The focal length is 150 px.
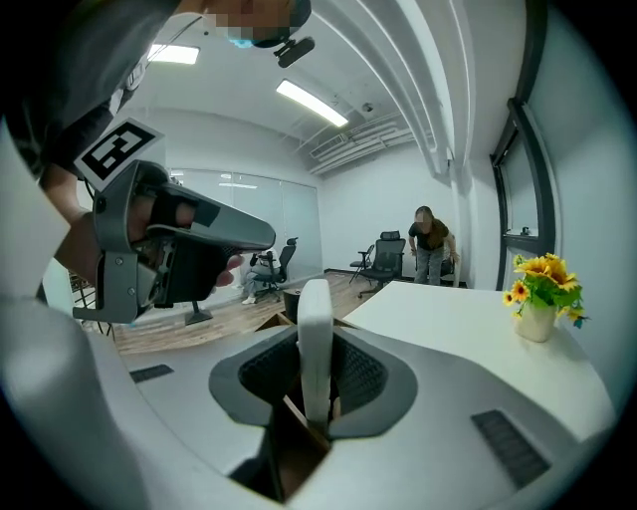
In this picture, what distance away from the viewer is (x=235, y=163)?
2.460 metres

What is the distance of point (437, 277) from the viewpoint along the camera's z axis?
1.667 m

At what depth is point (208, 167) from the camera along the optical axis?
2144 millimetres

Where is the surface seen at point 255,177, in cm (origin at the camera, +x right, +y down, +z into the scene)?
(-128.5, -154.5, 276.4)

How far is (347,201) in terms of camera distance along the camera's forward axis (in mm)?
3474

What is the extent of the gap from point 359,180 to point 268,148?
2.191 metres

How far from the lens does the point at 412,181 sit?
2427mm

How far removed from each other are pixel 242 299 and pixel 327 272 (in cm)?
236.0

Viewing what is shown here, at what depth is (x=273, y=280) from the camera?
2.646 metres

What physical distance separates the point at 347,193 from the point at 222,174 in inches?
107.52

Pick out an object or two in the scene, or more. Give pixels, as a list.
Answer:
- white remote control (315,309)

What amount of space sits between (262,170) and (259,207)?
0.816 m

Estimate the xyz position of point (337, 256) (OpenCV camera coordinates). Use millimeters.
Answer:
(517, 86, 3879)

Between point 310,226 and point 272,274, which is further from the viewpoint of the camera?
point 310,226

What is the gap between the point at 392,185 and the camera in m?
2.705

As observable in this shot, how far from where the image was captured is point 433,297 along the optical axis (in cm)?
42.6

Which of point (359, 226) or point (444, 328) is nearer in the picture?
point (444, 328)

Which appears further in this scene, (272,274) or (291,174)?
(291,174)
